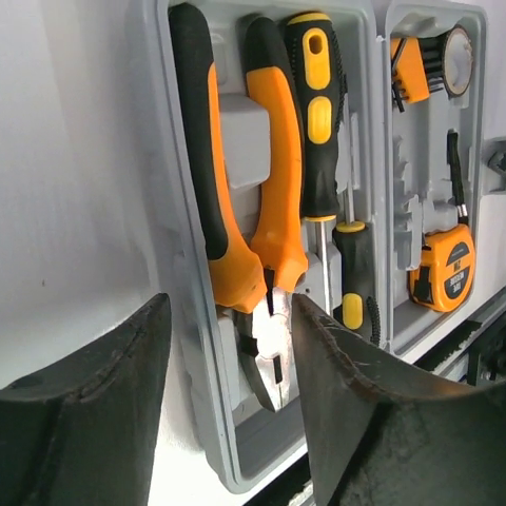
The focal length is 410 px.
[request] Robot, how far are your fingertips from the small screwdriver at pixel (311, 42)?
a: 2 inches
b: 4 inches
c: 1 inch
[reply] b: 4 inches
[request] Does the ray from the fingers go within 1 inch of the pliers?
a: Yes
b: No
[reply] a: Yes
